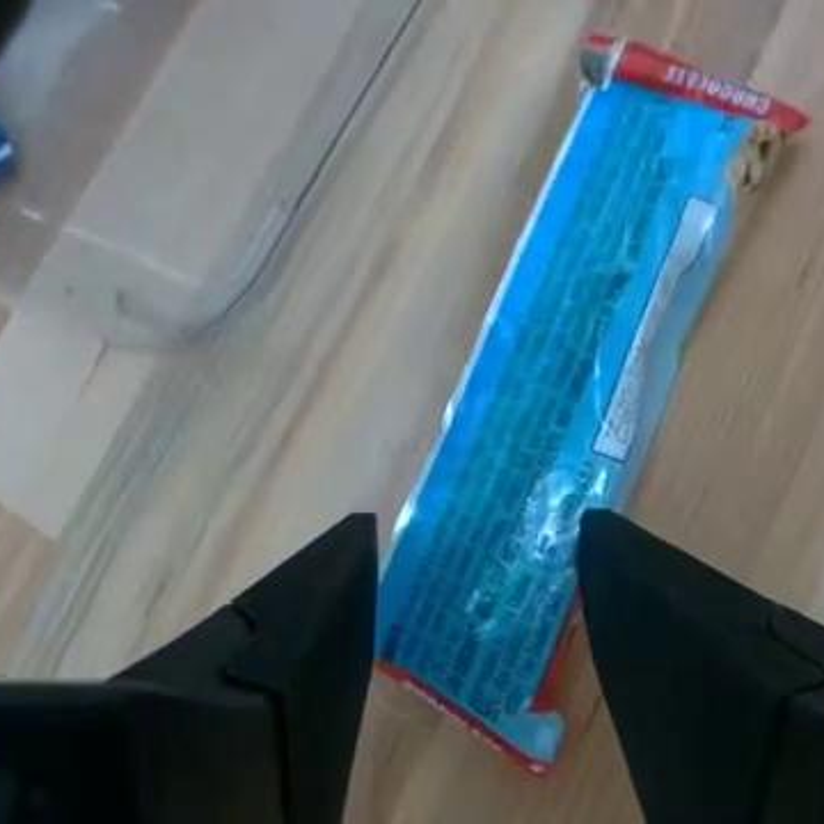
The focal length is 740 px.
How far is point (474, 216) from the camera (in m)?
0.148
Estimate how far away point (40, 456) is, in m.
0.162
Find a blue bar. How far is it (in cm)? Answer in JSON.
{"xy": [582, 413], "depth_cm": 11.5}
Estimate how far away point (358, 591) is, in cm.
8.6
